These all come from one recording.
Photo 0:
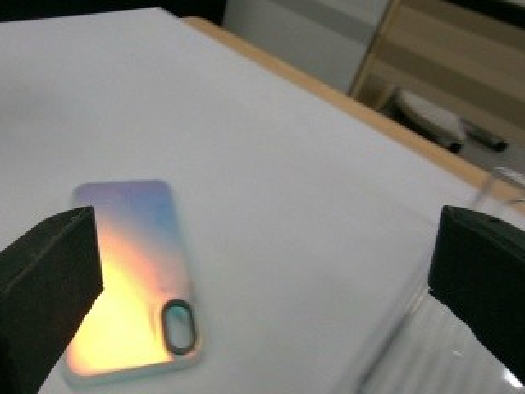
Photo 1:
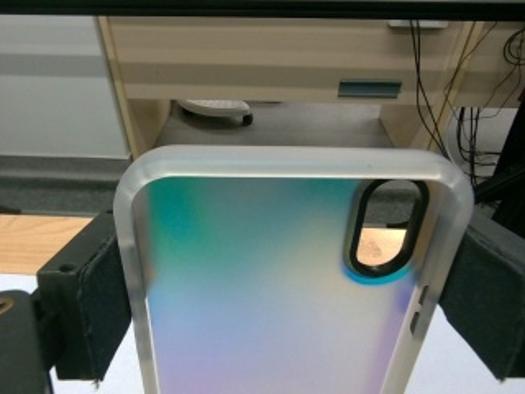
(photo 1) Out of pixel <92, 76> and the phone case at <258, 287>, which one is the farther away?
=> Pixel <92, 76>.
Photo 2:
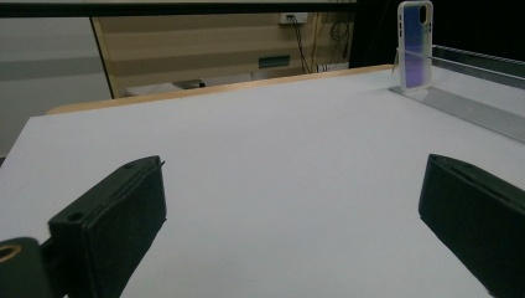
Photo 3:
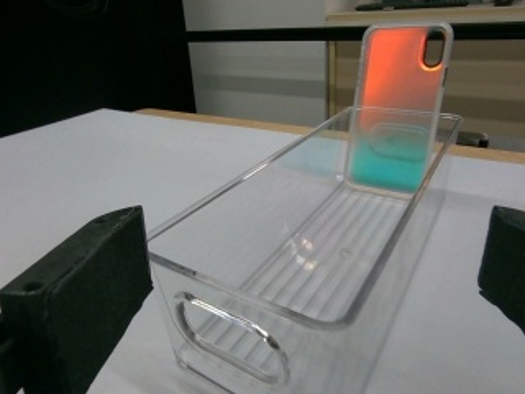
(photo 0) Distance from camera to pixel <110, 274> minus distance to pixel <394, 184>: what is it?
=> I'd say -16.0 centimetres.
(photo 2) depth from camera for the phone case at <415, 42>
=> 46.7 centimetres from the camera.
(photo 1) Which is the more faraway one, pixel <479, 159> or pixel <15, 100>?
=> Pixel <479, 159>.
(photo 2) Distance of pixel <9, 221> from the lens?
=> 20.7 centimetres from the camera.
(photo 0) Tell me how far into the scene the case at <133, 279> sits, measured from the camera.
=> Somewhere near 22.3 centimetres.
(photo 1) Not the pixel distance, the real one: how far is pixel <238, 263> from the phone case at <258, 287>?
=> Somewhere around 0.9 centimetres.
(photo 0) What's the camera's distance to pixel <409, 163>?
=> Pixel <409, 163> sits about 42.1 centimetres away.
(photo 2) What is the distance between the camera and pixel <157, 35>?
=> 131.1 centimetres.
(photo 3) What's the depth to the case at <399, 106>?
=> The camera is 30.8 centimetres from the case at <399, 106>.
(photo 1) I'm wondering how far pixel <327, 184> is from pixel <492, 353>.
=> Estimated: 4.7 centimetres.
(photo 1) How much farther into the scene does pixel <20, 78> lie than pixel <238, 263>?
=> Roughly 116.9 centimetres.
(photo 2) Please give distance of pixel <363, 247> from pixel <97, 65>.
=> About 141.8 centimetres.
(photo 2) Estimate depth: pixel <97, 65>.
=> Pixel <97, 65> sits about 123.7 centimetres away.
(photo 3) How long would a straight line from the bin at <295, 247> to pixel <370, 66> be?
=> It comes to 17.7 centimetres.
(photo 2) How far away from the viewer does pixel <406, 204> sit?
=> Somewhere near 23.3 centimetres.
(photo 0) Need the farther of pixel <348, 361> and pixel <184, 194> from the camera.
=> That would be pixel <184, 194>.
